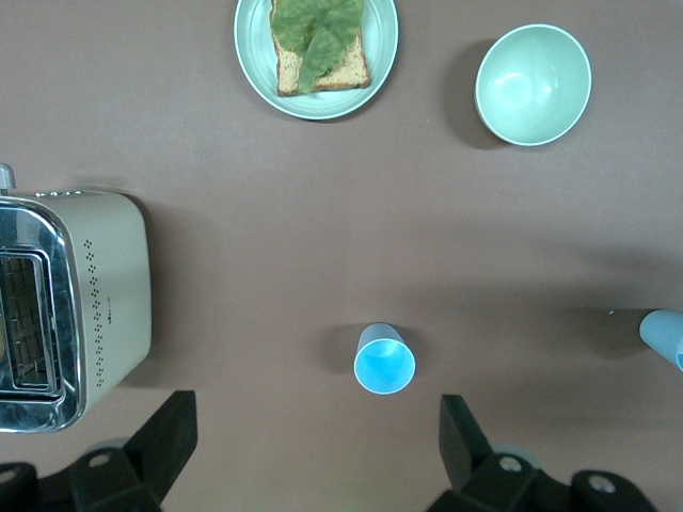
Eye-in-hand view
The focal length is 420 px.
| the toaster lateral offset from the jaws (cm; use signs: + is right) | -25.9 |
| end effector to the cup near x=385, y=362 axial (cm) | 40.1 |
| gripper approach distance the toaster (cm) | 24.9 |
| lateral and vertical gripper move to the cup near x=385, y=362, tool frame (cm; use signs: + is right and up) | [6.6, -11.4] |
